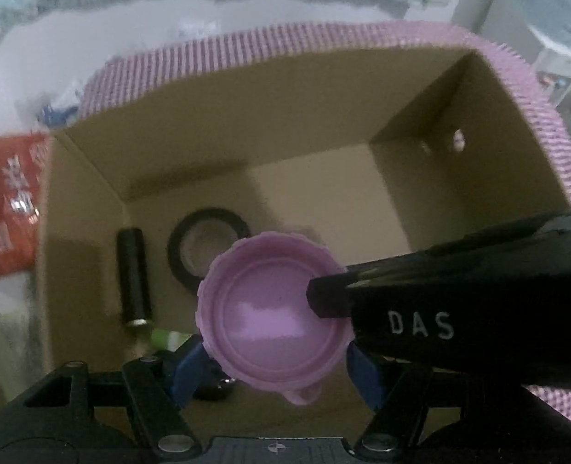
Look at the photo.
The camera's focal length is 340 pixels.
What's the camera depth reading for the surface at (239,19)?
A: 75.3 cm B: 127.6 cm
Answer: A
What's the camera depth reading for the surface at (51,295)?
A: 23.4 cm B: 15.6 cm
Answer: B
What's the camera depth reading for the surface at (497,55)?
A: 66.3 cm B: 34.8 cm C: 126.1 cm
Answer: B
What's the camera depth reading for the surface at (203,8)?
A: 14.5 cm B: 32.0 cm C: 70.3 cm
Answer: C
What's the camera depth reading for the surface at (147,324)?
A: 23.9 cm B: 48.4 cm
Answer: A
